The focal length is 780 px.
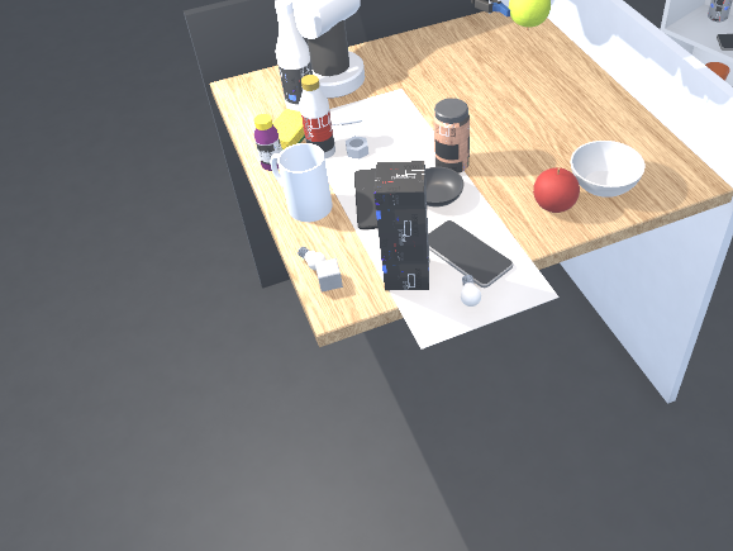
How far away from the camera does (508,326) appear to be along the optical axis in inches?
75.69

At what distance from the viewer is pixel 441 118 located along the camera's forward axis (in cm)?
127.9

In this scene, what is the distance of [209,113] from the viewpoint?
2646 millimetres

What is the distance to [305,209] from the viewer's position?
4.245 feet

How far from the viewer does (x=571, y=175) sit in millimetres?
1241

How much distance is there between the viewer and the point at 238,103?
1567mm

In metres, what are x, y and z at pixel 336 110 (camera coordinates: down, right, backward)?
(-0.319, -0.059, -1.521)

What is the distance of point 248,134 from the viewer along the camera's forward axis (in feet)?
4.90

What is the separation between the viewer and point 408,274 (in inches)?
45.81

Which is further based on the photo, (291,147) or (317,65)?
(317,65)

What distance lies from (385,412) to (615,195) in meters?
0.78

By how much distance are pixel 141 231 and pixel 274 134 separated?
1038 millimetres

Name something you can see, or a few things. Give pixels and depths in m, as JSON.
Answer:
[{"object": "bowl", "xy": [442, 186], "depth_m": 1.338}, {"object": "phone", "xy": [469, 253], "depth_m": 1.219}, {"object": "box", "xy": [403, 224], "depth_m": 1.089}, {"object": "bottle", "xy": [266, 139], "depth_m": 1.364}]

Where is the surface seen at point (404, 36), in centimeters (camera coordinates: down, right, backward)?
(-51.9, 8.2, -168.8)

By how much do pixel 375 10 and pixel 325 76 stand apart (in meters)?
0.21

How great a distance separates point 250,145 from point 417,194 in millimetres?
529
